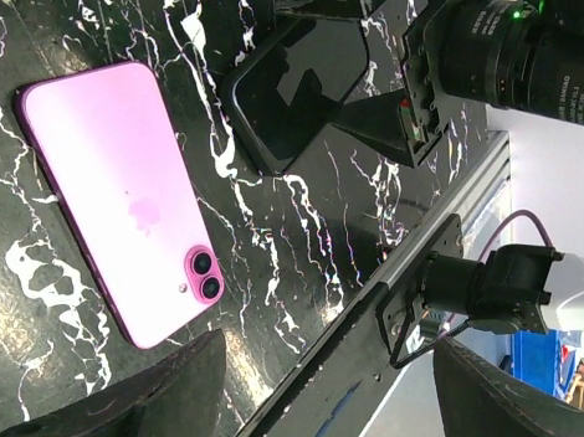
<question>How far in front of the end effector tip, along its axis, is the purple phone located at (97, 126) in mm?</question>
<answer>around 126 mm</answer>
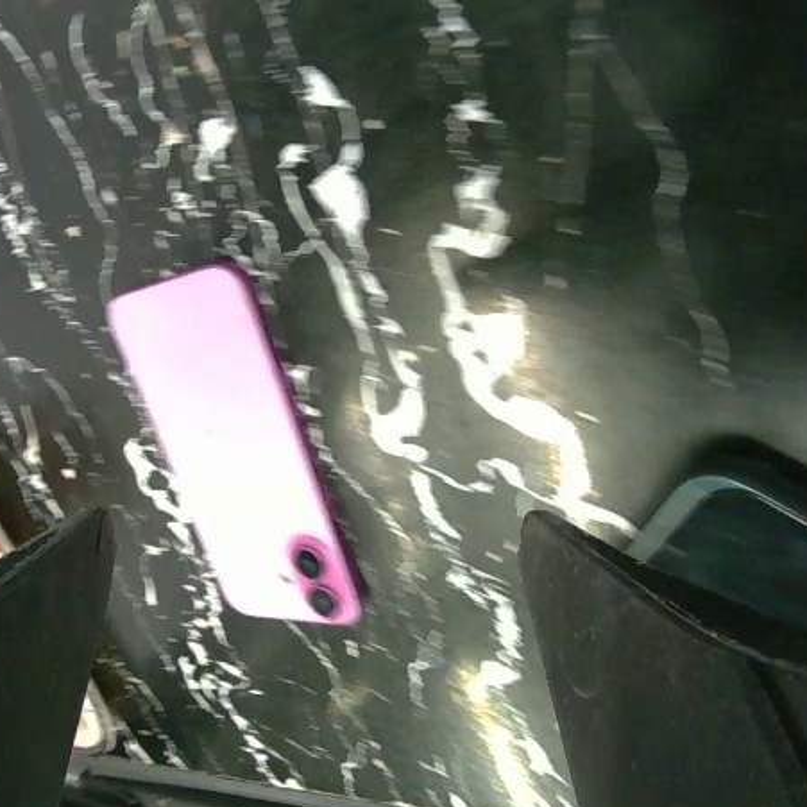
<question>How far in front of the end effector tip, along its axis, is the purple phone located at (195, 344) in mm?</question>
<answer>around 108 mm</answer>
